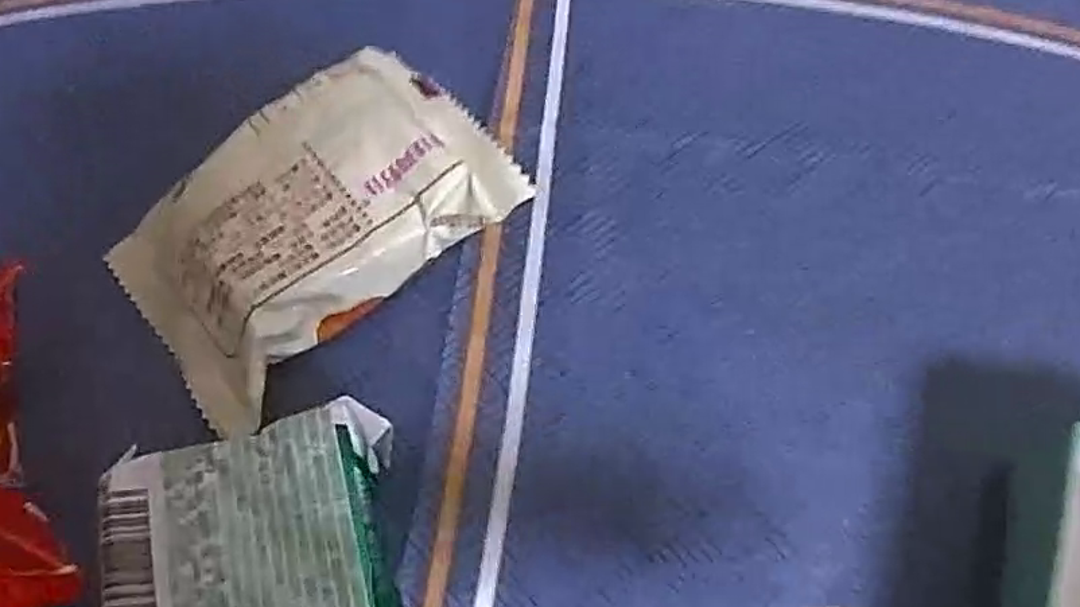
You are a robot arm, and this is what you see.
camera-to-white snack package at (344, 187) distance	0.169 metres.
